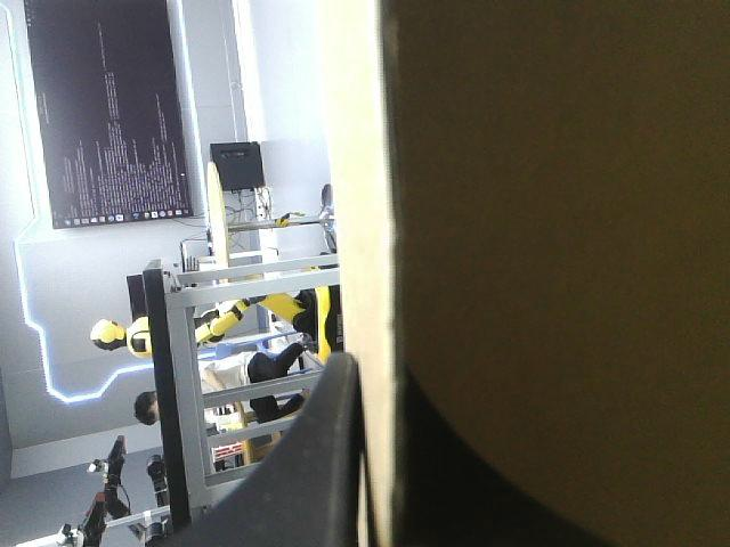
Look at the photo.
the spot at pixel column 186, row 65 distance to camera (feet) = 18.0
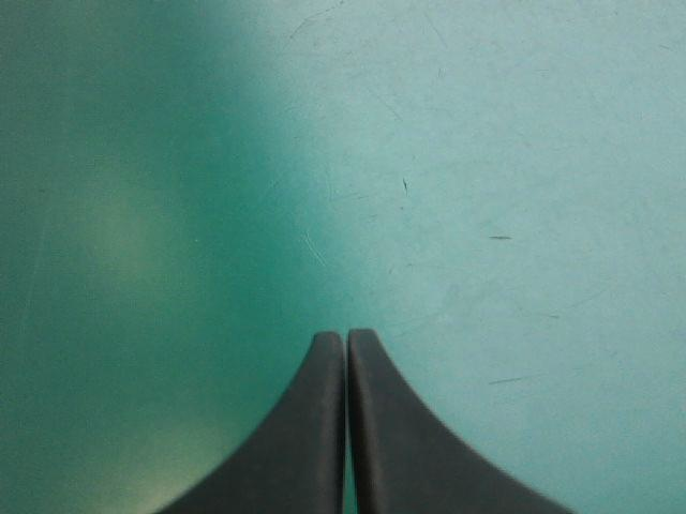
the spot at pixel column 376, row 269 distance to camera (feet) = 0.8
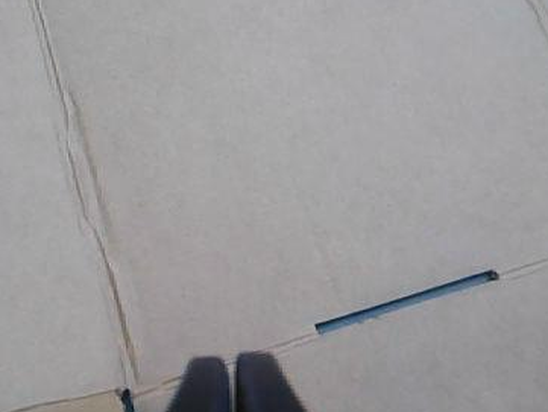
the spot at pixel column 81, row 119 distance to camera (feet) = 0.9
